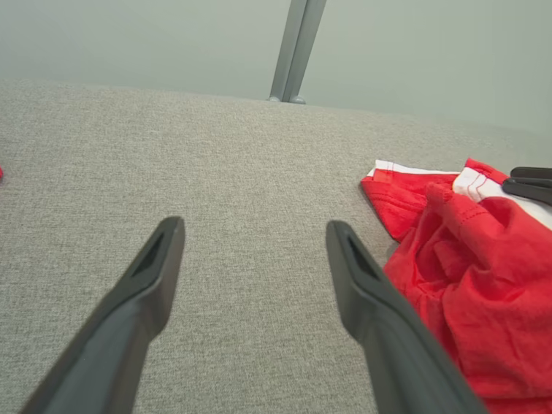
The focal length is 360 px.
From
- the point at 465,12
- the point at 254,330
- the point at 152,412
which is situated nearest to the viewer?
the point at 152,412

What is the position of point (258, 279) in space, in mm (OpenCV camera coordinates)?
(-11, 44, 218)

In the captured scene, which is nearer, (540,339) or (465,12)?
(540,339)

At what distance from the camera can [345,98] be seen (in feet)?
2.53

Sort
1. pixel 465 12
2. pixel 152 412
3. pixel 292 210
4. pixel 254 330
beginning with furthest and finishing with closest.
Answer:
1. pixel 465 12
2. pixel 292 210
3. pixel 254 330
4. pixel 152 412

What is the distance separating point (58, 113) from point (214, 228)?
18.5cm

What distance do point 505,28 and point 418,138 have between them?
1.731 ft

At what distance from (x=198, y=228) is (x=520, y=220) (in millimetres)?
180

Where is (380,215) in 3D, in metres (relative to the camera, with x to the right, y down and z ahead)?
(0.081, 0.006, 0.287)

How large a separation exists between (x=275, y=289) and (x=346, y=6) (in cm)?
60.4

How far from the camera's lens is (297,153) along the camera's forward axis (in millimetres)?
333

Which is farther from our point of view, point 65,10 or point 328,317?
point 65,10

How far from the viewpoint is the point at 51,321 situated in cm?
16.7

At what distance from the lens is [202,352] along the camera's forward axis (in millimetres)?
178

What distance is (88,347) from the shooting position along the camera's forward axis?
64 millimetres

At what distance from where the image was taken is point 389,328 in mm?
77

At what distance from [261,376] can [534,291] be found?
0.443ft

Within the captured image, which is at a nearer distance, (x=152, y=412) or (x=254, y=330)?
(x=152, y=412)

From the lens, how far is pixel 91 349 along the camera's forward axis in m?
0.06

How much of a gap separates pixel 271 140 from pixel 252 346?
0.21m

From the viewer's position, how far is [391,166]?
1.069ft

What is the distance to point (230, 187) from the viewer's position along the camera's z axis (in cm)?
27.3

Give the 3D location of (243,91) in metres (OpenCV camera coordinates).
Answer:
(-0.064, -0.226, 0.699)
